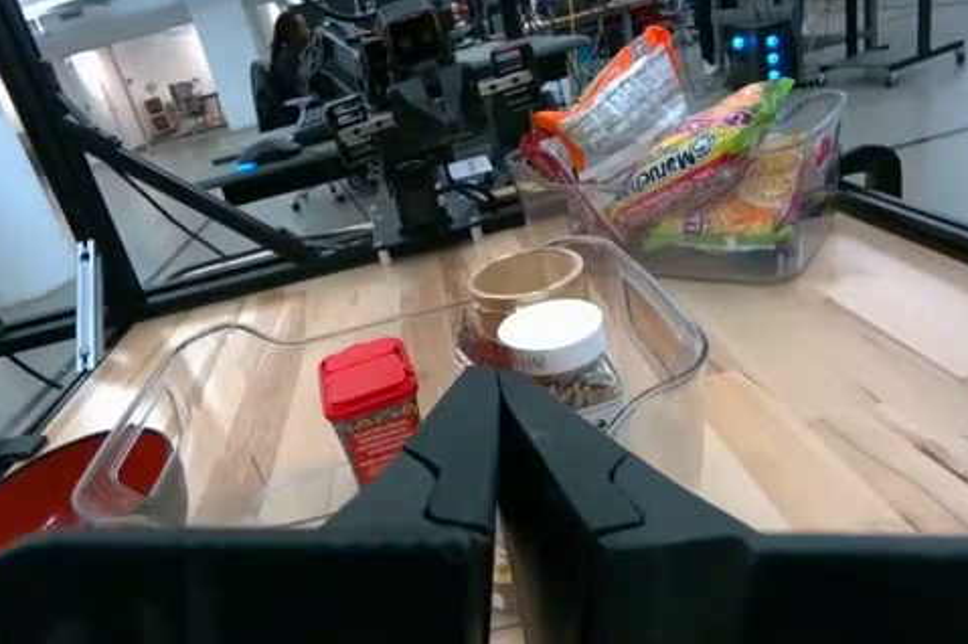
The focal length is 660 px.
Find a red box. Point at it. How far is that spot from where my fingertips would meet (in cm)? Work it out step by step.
Where the fingertips would meet: pixel (499, 396), depth ≈ 10.9 cm
Red box: pixel (365, 373), depth ≈ 33.4 cm
Forward = object depth - fingertip depth = 33.4 - 10.9 = 22.5 cm
Right of the fingertips ≈ -4.6 cm
Down from the fingertips ≈ 2.7 cm
Straight-line distance = √(forward² + right² + down²) = √(22.5² + (-4.6)² + 2.7²) = 23.1 cm
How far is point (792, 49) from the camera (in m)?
4.676
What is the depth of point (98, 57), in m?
4.229
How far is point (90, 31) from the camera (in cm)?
421.2
